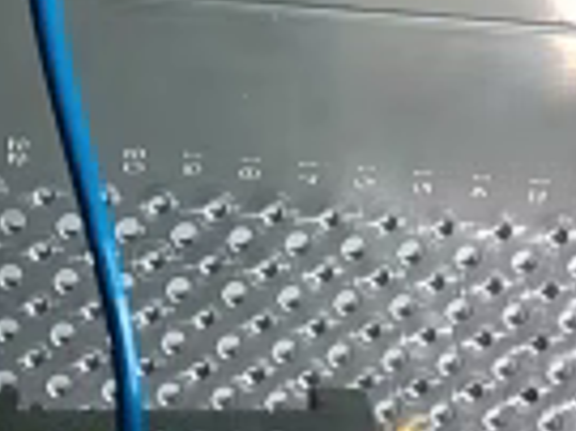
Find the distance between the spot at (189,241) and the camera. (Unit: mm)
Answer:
approx. 449 millimetres
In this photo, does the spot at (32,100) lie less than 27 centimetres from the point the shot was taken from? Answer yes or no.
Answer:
no
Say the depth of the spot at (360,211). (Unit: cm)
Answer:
approx. 45.1 centimetres
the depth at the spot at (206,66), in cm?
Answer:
approx. 43.3 centimetres
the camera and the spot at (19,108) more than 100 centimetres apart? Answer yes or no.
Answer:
no
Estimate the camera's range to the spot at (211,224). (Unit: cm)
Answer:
approx. 44.6 centimetres
